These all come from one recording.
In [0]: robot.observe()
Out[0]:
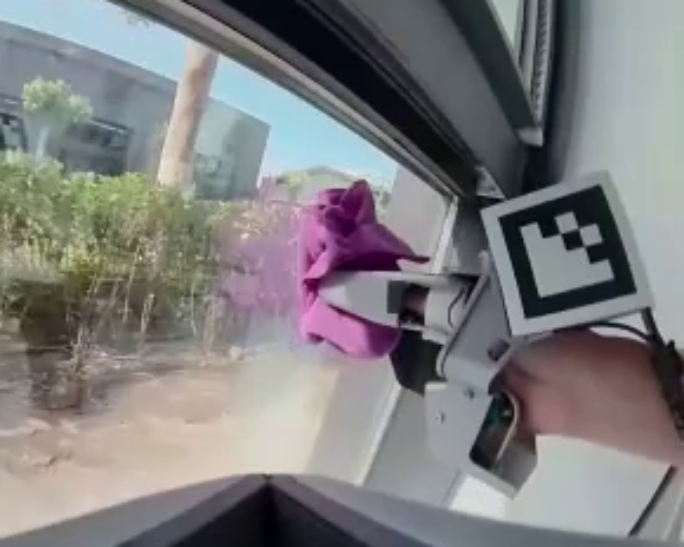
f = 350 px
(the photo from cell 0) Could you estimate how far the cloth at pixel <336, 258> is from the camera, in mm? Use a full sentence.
Measured from the camera, the cloth at pixel <336, 258> is 244 millimeters away.

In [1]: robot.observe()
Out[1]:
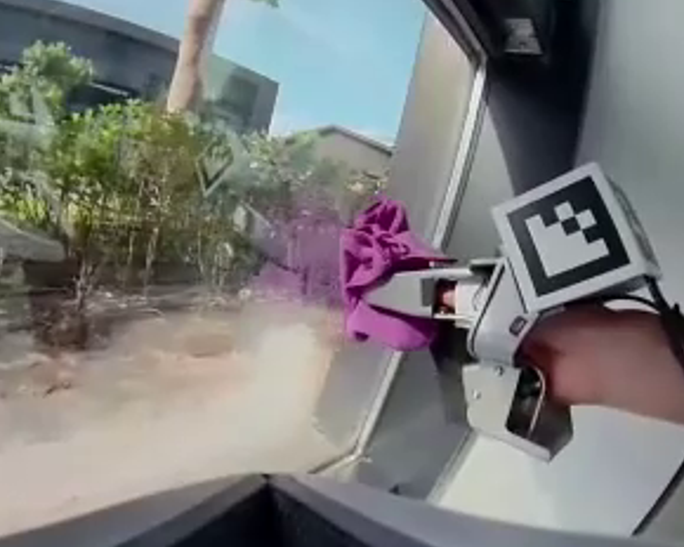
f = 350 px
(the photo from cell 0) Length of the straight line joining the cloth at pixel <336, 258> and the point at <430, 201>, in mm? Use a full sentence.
The distance from the cloth at pixel <336, 258> to the point at <430, 201> is 301 millimeters.

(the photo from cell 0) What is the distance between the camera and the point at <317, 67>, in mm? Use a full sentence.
The scene depth at the point at <317, 67> is 221 millimeters.

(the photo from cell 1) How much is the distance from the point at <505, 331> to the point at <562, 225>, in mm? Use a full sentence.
The distance from the point at <505, 331> to the point at <562, 225> is 63 millimeters.

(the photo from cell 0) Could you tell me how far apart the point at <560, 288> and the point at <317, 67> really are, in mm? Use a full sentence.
In the real scene, the point at <560, 288> and the point at <317, 67> are separated by 193 millimeters, point to point.

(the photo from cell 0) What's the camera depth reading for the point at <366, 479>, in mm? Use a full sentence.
The scene depth at the point at <366, 479> is 507 millimeters.

